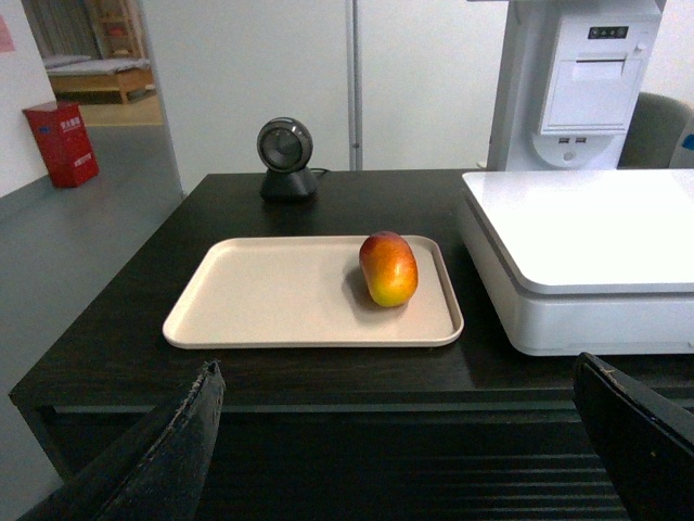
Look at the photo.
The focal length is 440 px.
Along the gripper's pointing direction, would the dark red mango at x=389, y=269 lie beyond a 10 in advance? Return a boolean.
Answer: true
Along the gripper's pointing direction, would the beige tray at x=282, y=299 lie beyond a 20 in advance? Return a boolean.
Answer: false
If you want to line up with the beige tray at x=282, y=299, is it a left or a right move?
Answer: left
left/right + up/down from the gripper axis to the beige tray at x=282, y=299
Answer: left 3.6 in, then down 8.3 in
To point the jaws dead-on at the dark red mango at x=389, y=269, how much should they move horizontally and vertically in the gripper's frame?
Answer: right 1.0 in, then down 6.4 in
